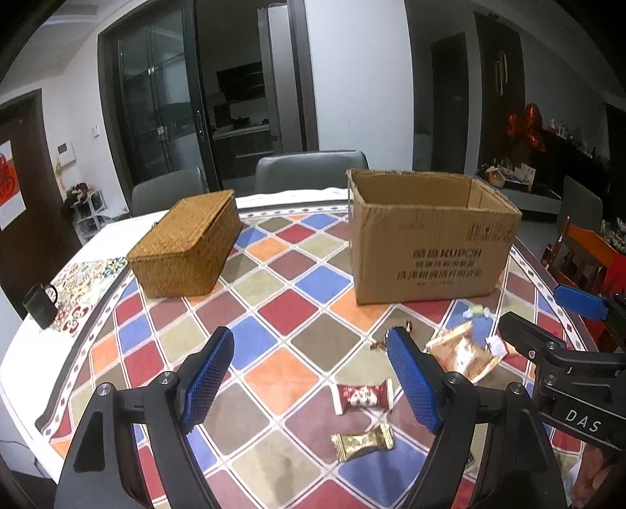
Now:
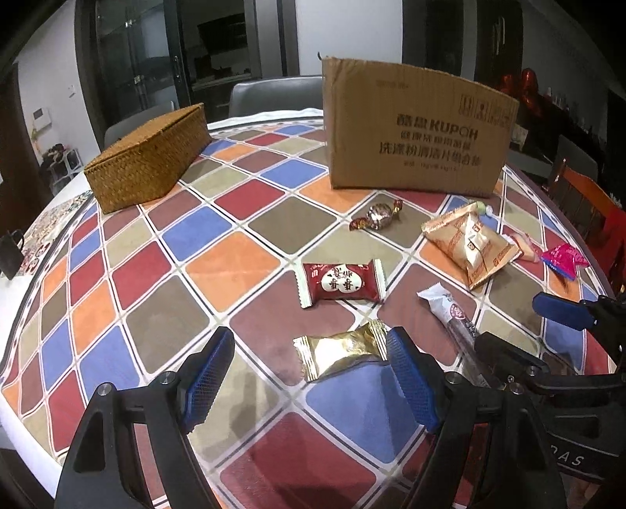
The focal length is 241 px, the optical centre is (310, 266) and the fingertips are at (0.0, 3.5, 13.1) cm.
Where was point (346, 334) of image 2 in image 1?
[365, 433]
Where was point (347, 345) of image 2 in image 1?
[365, 440]
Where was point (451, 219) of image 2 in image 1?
[449, 337]
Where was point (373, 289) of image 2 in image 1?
[384, 403]
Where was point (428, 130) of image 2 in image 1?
[439, 257]
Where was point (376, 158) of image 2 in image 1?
[394, 283]
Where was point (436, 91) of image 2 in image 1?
[448, 225]
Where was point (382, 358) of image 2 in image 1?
[387, 447]
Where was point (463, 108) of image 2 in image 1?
[471, 235]
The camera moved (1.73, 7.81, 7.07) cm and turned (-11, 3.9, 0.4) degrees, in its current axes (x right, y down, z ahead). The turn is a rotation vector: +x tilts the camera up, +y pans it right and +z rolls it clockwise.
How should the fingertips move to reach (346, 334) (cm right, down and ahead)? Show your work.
Same point in image 1: (365, 433)
Lens distortion: too large to triangulate
Depth by eye ≈ 14.3 cm
Right of the camera ≈ 2.2 cm
Down from the camera ≈ 4.2 cm
Offset = (right, down, depth) - fingertips = (2.2, 4.2, 14.3) - (0.0, 3.5, 13.1) = (2.2, 0.7, 1.2) cm
Would closing now pinch that exact spot? maybe
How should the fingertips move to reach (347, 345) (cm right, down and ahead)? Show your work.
Same point in image 1: (365, 440)
Lens distortion: too large to triangulate
Depth by eye ≈ 13.8 cm
Right of the camera ≈ 2.2 cm
Down from the camera ≈ 4.8 cm
Offset = (right, down, depth) - fingertips = (2.2, 4.8, 13.8) - (0.0, 3.5, 13.1) = (2.2, 1.3, 0.7) cm
Would closing now pinch that exact spot? maybe
